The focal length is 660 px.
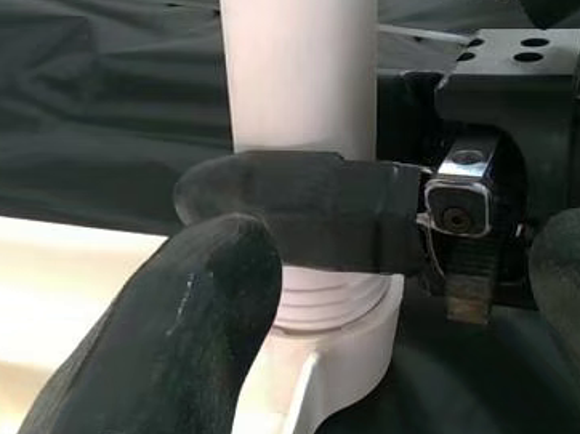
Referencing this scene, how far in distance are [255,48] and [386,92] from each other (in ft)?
0.111

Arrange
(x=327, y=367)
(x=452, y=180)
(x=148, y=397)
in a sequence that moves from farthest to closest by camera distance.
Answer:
(x=327, y=367) → (x=452, y=180) → (x=148, y=397)

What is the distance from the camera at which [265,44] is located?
0.143 meters

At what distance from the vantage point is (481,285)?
12.8 cm

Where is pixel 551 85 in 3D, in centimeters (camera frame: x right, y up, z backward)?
(4.9, 2.5, -11.8)

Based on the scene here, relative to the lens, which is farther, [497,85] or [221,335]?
[497,85]

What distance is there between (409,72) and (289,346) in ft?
0.267

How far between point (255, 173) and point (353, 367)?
0.275ft

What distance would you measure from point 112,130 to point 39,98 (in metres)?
0.054

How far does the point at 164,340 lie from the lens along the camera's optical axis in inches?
2.58

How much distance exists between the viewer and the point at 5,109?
0.360m

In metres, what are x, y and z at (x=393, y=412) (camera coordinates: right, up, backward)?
(0.032, -0.061, -0.203)

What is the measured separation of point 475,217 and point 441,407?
10.6 cm

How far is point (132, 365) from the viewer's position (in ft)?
0.206

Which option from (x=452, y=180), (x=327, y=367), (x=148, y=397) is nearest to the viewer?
(x=148, y=397)

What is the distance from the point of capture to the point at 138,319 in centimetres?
6.9

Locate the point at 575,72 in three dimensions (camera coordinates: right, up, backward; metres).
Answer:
(0.055, 0.028, -0.121)

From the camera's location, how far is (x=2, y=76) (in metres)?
0.383

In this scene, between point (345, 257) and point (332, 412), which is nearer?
point (345, 257)

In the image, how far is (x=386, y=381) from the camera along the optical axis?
214 millimetres

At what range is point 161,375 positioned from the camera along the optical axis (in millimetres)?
62

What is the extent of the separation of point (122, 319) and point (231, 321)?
1.3cm
